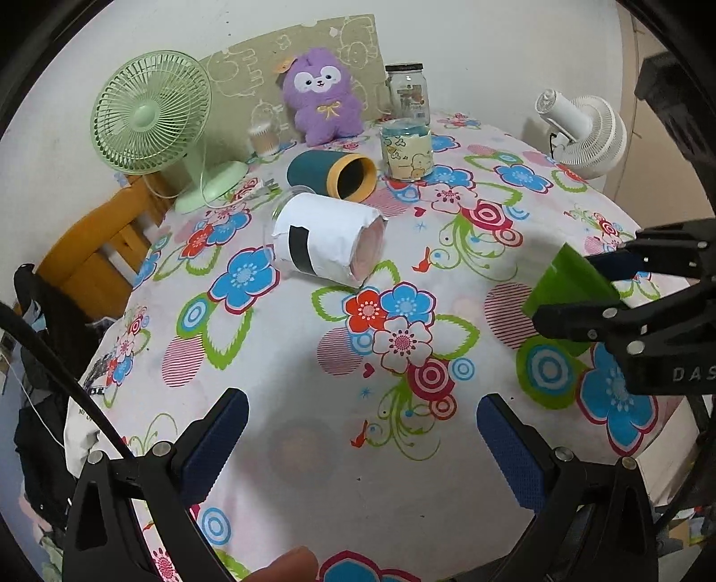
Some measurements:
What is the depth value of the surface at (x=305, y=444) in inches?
6.2 inches from the camera.

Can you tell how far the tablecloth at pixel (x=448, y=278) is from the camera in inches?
Its depth is about 8.4 inches.

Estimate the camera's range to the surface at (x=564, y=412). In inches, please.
Maybe 5.2 inches.

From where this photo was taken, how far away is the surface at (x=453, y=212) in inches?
10.4 inches from the camera.

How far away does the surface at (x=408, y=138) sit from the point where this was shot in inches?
About 10.6 inches from the camera.

